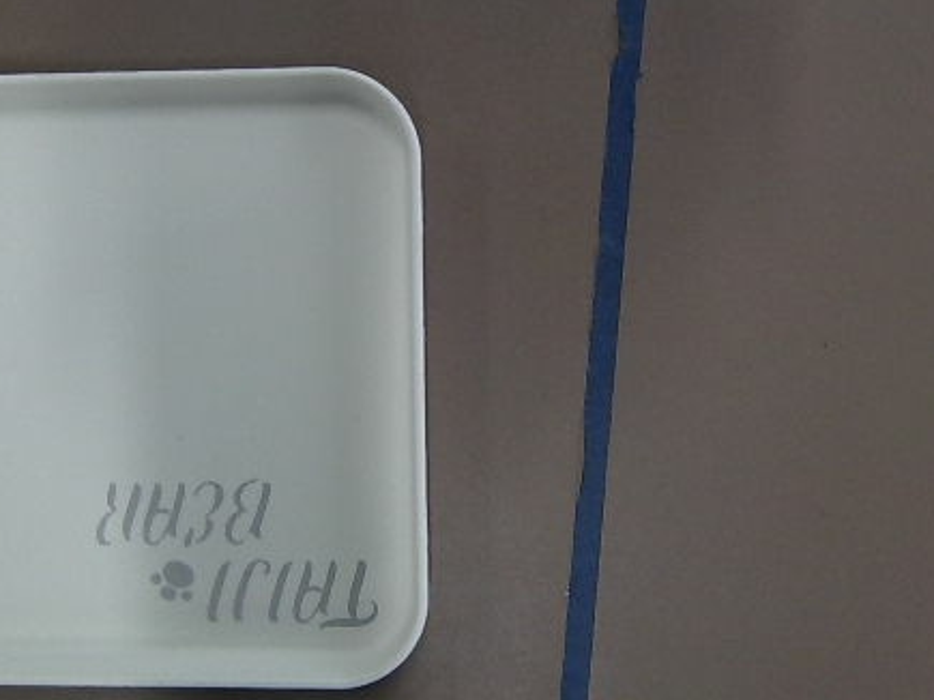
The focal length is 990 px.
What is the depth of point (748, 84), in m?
0.356
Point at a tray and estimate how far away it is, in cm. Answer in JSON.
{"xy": [91, 344], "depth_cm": 36.8}
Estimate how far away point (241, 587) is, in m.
0.369
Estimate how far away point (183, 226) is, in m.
0.364
